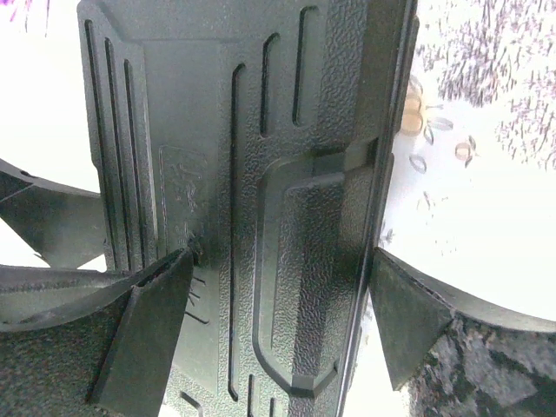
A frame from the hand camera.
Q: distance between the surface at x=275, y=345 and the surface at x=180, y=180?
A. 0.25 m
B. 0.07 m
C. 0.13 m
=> B. 0.07 m
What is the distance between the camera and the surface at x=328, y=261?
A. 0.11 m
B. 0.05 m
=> A. 0.11 m
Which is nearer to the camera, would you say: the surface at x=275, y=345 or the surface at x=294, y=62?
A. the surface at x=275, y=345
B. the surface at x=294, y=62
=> B. the surface at x=294, y=62
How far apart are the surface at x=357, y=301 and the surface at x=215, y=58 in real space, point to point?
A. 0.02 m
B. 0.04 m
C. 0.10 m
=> C. 0.10 m
